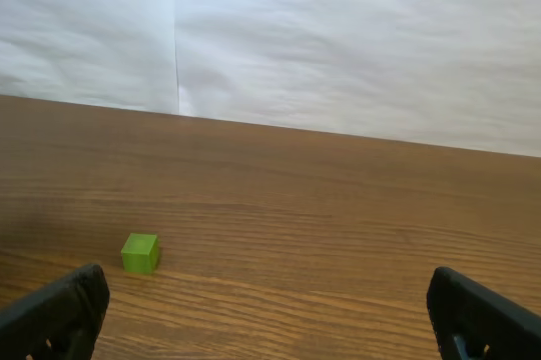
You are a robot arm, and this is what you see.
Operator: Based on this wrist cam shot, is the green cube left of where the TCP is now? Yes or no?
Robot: Yes.
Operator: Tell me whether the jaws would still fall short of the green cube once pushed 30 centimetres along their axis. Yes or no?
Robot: No.
